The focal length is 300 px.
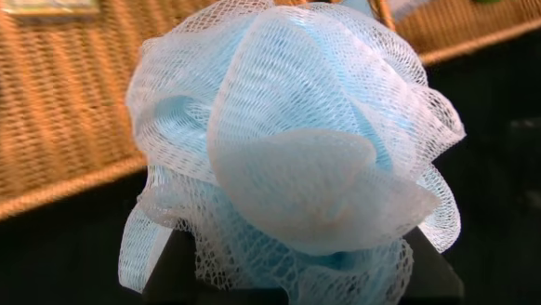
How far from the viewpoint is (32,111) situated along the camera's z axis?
22.3cm

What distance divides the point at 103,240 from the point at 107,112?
0.106 m

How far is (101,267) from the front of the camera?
23.9cm

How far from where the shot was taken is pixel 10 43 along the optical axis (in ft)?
0.723

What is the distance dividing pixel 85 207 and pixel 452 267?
0.443m

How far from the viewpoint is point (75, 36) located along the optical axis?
0.240 m

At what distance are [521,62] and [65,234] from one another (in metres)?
0.691

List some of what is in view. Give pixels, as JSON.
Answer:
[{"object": "pouf", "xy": [288, 146]}]

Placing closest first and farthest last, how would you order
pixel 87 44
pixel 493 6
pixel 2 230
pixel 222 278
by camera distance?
pixel 222 278 → pixel 2 230 → pixel 87 44 → pixel 493 6

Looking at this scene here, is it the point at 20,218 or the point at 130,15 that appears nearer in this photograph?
the point at 20,218

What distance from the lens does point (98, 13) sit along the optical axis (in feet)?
0.819

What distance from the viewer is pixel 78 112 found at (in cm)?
23.6

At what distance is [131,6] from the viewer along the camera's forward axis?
262 mm

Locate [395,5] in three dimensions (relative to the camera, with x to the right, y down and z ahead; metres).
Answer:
(0.133, -0.158, 0.326)

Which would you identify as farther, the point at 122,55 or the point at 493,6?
the point at 493,6

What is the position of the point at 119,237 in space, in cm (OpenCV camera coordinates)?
(-12.8, 7.2, 24.7)

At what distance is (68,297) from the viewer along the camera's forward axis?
227mm

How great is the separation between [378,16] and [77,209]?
0.341 metres
